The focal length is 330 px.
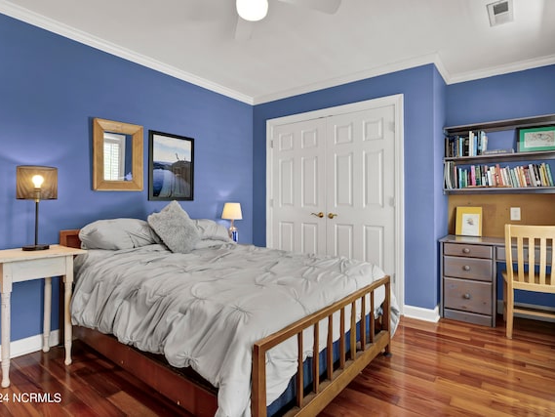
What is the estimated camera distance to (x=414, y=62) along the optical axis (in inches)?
130

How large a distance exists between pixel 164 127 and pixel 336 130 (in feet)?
6.38

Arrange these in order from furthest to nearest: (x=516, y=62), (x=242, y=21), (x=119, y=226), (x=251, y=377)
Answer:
(x=516, y=62) → (x=119, y=226) → (x=242, y=21) → (x=251, y=377)

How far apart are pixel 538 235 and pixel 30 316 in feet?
13.6

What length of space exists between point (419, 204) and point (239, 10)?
94.8 inches

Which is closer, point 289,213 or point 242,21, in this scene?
point 242,21

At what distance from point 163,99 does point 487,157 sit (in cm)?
347

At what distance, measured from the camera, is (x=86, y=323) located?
2.27 metres

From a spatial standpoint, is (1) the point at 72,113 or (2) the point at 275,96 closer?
(1) the point at 72,113

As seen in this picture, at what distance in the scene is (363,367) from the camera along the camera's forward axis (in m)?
2.08

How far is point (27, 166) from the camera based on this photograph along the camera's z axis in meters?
2.36

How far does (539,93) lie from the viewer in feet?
10.8

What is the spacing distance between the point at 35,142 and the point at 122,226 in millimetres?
911

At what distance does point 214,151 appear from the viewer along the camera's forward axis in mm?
4186

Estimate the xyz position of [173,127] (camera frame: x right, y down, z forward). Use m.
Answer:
(-1.15, -0.90, 3.69)

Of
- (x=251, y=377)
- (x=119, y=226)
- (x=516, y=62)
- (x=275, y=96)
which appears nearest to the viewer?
(x=251, y=377)

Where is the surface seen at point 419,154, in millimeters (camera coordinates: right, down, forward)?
(1445, -544, 3313)

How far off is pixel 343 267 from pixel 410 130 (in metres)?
1.83

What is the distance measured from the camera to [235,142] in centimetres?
450

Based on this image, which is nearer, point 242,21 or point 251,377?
point 251,377

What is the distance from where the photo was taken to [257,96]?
4.63 m

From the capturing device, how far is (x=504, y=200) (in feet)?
11.4

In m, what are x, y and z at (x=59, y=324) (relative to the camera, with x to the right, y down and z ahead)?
(-1.77, 0.95, 2.74)
